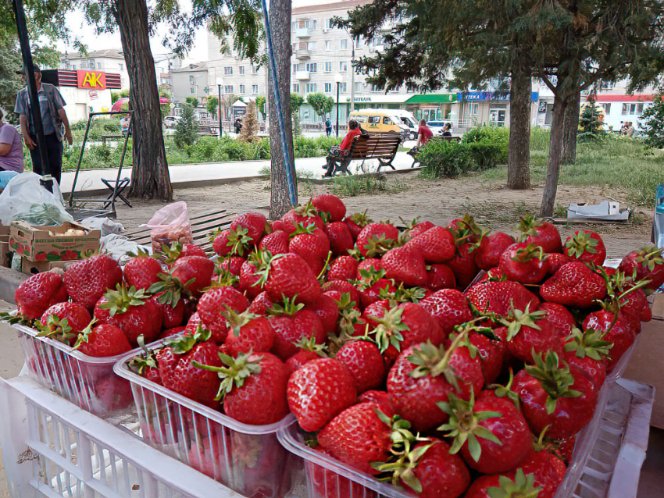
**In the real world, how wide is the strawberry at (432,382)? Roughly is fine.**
0.04 m

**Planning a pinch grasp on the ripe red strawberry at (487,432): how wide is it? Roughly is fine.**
0.04 m

